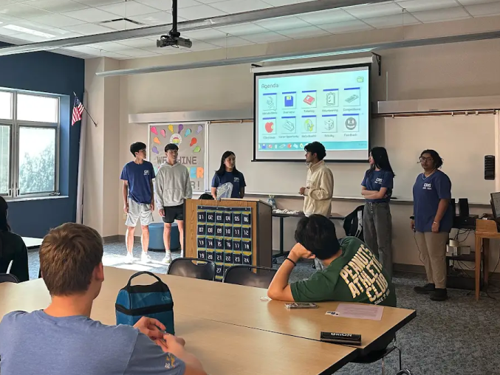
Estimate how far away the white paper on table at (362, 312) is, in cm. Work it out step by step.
Opposite edges: (335, 308), (382, 313)
Physical span ~ 21.2 cm
Apparent span = sqrt((382 - 335)**2 + (313 - 308)**2) = 47 px
Focal length ~ 620 px
Distance = focal length * physical span / apparent span = 620 * 21.2 / 47 = 279.7 cm
